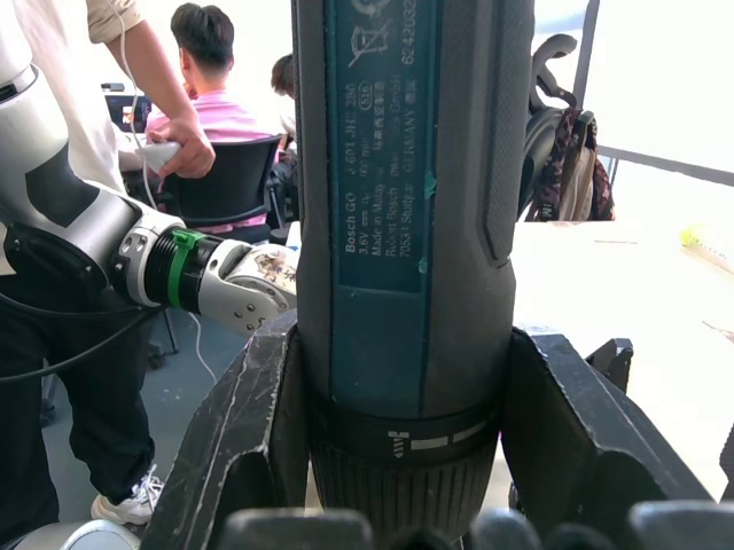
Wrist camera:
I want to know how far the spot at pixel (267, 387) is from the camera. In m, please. 0.065 meters
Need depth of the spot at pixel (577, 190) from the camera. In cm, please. 92.0 centimeters
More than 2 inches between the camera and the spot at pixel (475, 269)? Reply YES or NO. YES
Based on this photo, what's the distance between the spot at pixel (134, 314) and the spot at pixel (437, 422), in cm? 32.1 centimeters
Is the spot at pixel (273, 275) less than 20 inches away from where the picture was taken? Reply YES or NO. YES
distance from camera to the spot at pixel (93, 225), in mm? 270 millimeters
